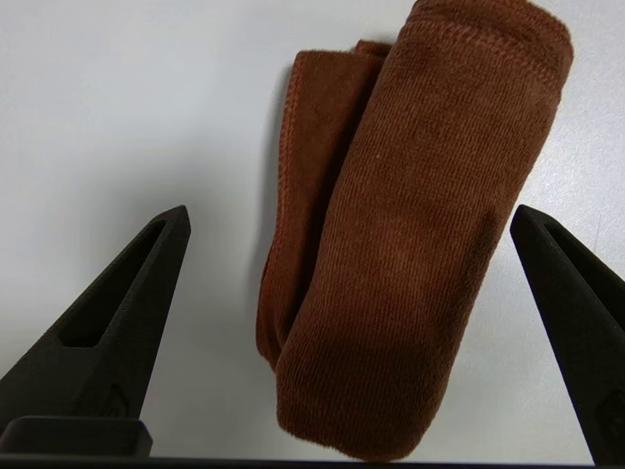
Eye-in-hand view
depth of the surface at (183, 359)
Answer in centimetres. 20.2 centimeters
More than 40 centimeters between the camera and the surface at (474, 316)? (yes/no) no
How far away from the viewer does the surface at (491, 110) sit? Answer in centimetres. 13.1 centimeters
For my depth test, please say which of the surface at (411, 327) and the surface at (199, 187) is the farther object. the surface at (199, 187)
